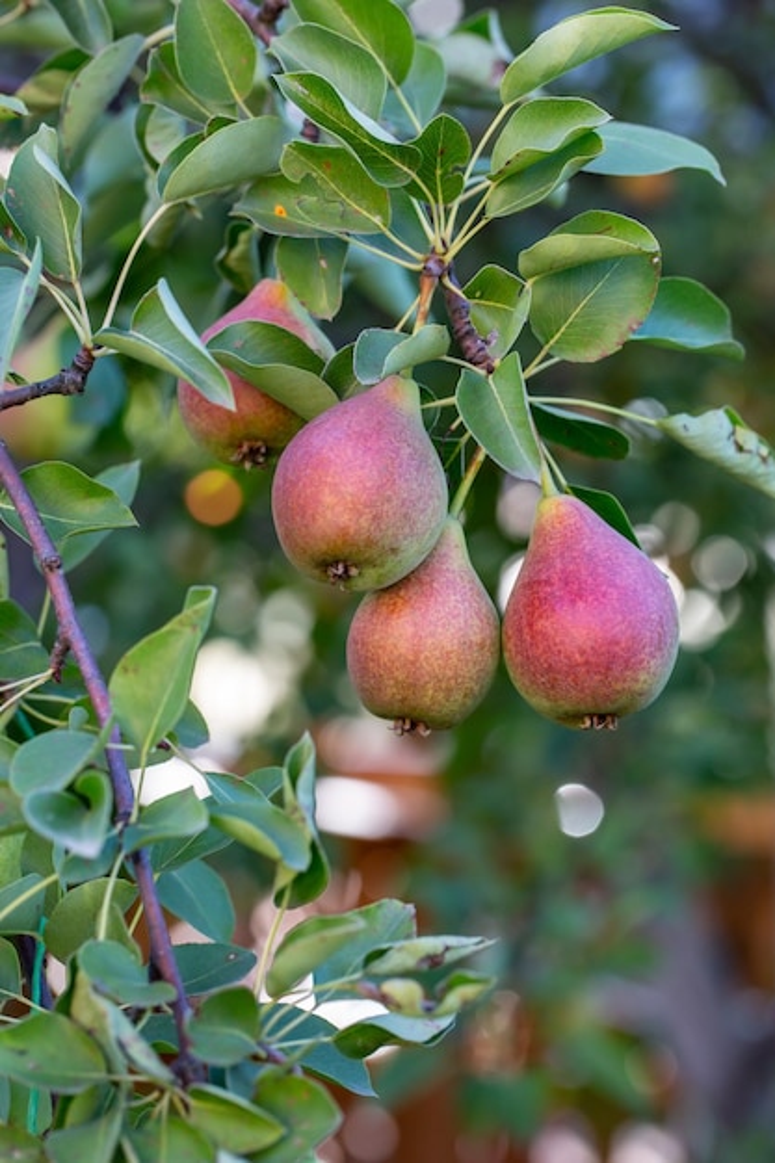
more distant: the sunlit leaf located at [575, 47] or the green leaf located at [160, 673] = sunlit leaf
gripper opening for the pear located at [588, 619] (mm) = 63
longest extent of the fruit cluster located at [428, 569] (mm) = 203
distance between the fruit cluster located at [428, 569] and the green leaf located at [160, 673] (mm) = 145
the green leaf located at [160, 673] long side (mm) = 54
